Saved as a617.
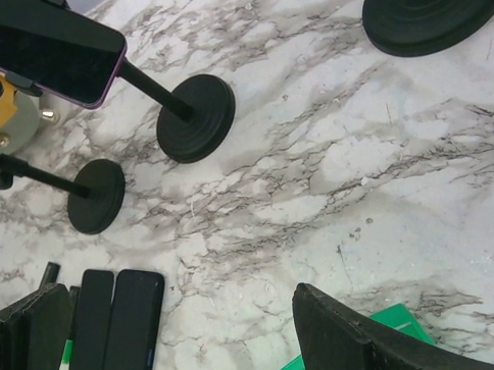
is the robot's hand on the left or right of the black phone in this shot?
right
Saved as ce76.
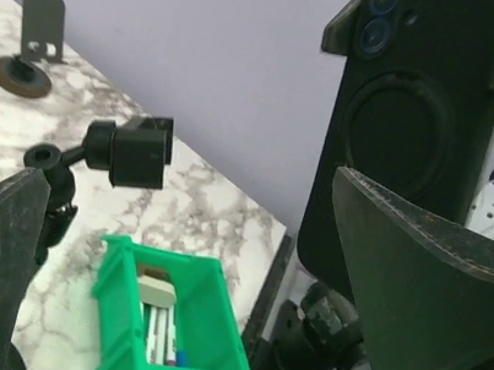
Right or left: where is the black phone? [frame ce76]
right
